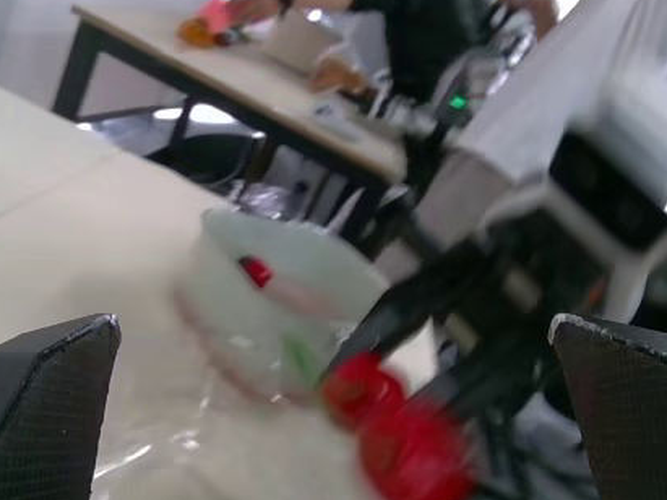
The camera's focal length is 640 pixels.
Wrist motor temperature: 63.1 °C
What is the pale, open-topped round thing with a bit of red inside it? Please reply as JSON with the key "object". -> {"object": "bowl"}
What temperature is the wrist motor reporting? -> 63.1 °C
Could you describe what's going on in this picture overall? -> A black robotic gripper is next to shiny red round items on a pale surface, near a whitish bowl with something red inside. Behind them, a person in dark clothing is at another table with a few things on it. The picture is quite blurry and tilted.
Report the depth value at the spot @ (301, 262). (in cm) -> 56.6
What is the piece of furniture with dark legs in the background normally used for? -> It is a table, used for working at or putting things on.
